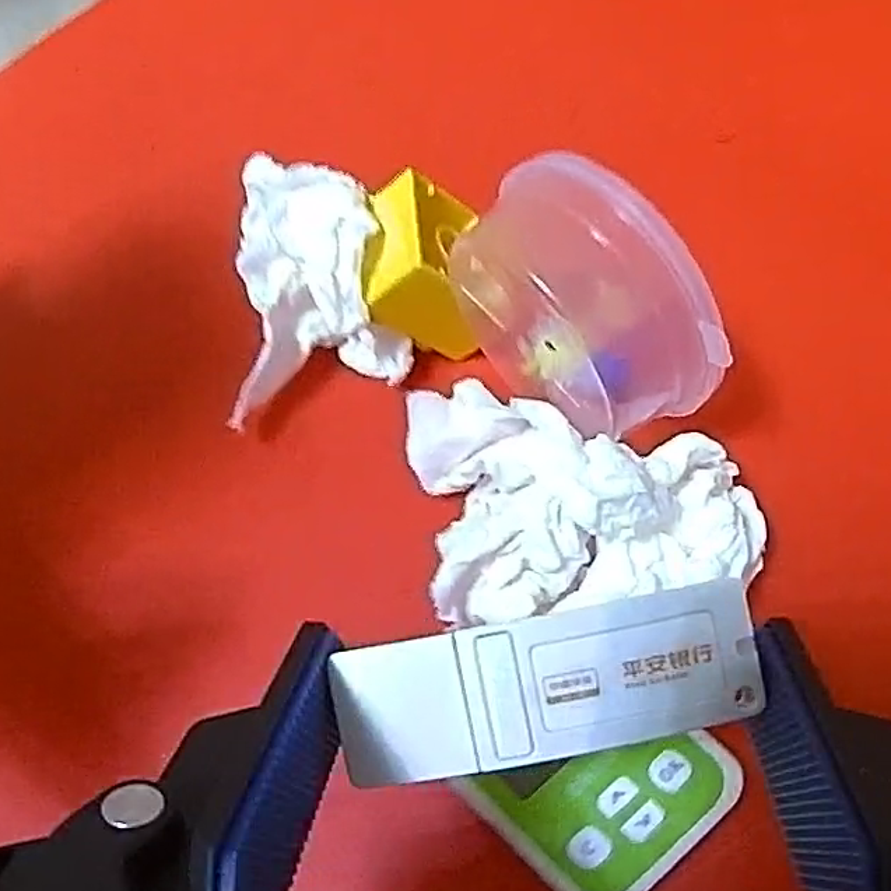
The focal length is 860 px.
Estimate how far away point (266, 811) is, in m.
0.08
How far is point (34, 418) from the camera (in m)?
0.21
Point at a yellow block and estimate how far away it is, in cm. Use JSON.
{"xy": [418, 279], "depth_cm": 17.7}
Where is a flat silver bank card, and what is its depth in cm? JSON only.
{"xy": [542, 691], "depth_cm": 10.7}
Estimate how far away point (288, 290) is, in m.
0.19
